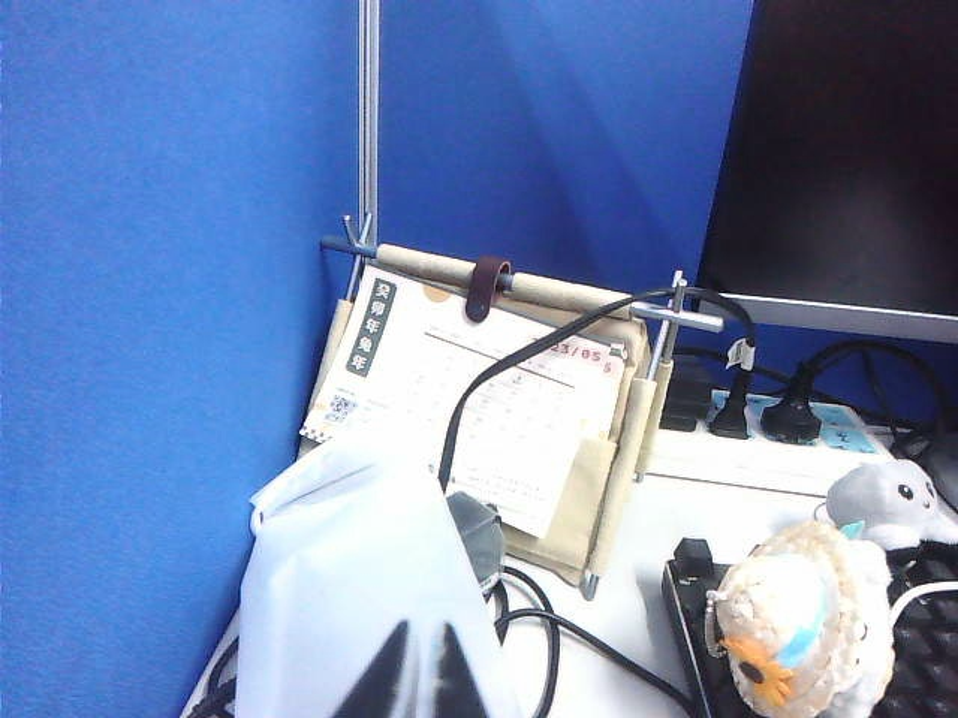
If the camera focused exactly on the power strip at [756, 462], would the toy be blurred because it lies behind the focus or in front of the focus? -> In front of the focus
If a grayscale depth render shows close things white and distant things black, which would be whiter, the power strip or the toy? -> The toy
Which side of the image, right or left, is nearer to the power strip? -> Right
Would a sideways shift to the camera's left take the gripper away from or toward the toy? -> Away from
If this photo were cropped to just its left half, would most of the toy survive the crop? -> No
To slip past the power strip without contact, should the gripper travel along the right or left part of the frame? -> Left
